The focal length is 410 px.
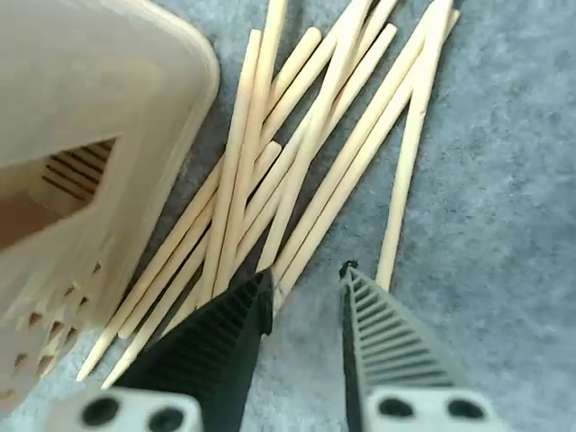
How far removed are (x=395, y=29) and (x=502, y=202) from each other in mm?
75

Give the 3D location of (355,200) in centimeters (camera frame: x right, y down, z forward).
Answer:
(2.7, -0.7, 16.1)

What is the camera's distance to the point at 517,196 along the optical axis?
0.499 ft

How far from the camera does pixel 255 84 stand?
146 mm

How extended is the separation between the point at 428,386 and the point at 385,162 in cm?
9.3

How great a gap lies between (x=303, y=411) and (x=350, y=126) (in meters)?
0.137

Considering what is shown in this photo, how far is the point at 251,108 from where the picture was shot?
0.490 ft

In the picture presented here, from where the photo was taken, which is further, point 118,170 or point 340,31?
point 340,31

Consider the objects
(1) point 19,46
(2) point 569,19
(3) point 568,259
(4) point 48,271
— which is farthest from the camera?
(3) point 568,259

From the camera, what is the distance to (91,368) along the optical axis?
7.99 inches

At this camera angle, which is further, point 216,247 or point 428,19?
point 216,247

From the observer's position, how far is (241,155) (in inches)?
6.14

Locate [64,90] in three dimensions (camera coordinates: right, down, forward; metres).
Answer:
(-0.042, -0.024, 0.078)

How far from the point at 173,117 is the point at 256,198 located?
0.045 meters

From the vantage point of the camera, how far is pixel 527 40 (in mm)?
136

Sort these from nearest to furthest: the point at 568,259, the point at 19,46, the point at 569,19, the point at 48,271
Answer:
the point at 19,46 → the point at 48,271 → the point at 569,19 → the point at 568,259

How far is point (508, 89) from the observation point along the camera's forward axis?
141mm

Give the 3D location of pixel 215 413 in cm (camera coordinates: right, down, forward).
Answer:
(-1.4, 3.9, 8.2)

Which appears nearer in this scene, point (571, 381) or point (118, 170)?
point (118, 170)

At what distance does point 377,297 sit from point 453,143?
0.071 m

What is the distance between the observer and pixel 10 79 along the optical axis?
0.064 meters

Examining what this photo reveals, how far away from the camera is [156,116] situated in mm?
122

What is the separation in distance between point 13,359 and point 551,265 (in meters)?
0.188
